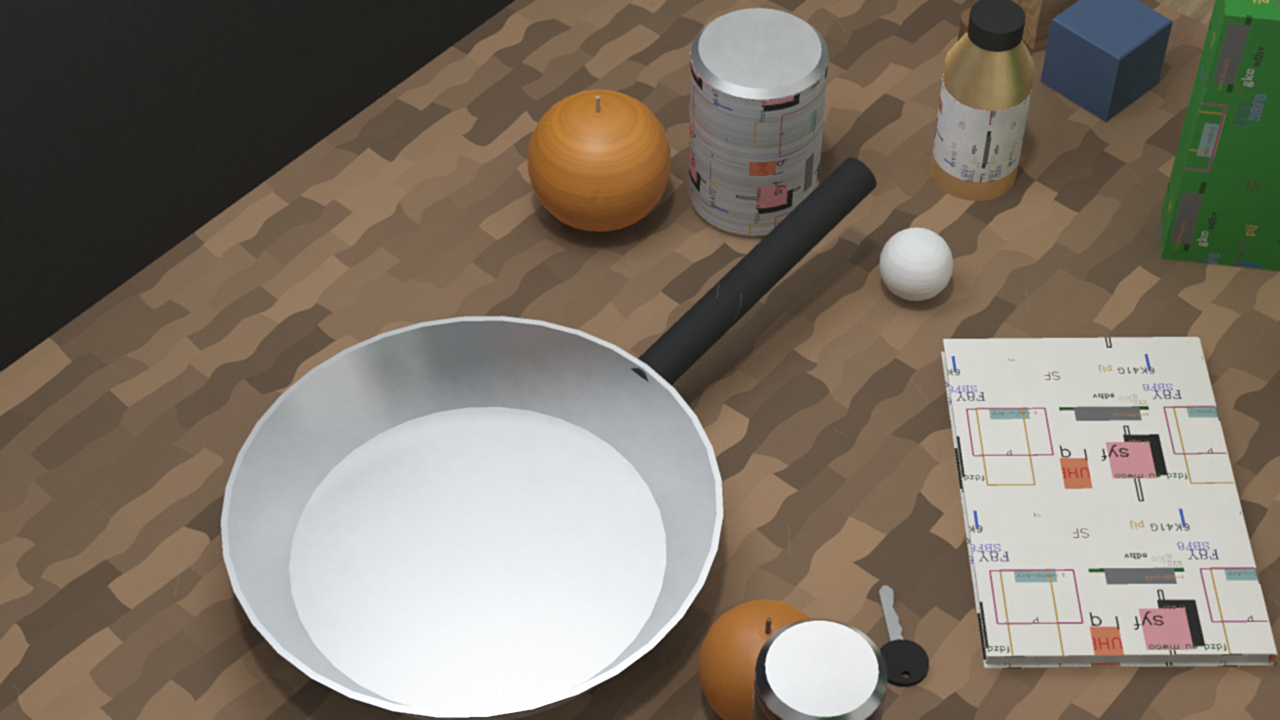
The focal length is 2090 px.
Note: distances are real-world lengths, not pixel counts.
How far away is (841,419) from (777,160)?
0.487ft

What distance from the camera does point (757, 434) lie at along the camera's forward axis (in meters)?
1.09

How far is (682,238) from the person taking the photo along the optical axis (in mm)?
1181

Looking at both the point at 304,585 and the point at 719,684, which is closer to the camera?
the point at 719,684

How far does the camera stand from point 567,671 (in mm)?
988

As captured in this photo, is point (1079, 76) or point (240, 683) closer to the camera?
point (240, 683)

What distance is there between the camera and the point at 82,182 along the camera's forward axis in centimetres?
120.4

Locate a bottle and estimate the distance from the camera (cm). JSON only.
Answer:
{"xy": [983, 104], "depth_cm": 114.5}

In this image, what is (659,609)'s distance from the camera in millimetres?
1000

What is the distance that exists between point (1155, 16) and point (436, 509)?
1.712 feet

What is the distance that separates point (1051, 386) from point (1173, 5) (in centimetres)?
154.0

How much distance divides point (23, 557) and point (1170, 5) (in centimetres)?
182.2

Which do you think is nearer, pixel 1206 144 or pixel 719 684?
pixel 719 684

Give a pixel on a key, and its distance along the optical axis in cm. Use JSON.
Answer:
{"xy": [900, 648], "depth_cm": 99.6}

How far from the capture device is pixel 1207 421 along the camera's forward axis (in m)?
1.08

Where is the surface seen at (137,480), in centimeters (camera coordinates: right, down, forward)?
(-25.7, 6.2, 107.0)

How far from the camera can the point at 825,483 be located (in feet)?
3.50

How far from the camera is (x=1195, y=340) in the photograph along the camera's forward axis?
1114mm

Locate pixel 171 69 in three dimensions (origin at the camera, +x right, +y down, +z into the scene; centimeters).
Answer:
(-27.2, -16.9, 121.5)
